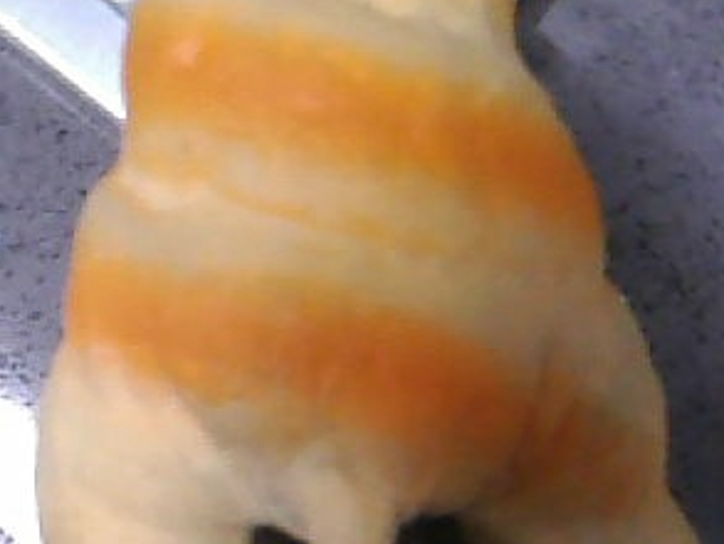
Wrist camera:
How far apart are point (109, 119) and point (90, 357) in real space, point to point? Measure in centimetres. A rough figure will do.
Around 17 cm, point to point.
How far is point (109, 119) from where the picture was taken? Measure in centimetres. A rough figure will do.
28 cm.
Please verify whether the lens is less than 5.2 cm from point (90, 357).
No.
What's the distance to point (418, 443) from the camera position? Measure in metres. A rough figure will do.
0.11 m, roughly.
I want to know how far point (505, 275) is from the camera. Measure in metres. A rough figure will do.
Depth: 0.12 m.
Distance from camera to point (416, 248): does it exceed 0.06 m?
Yes.
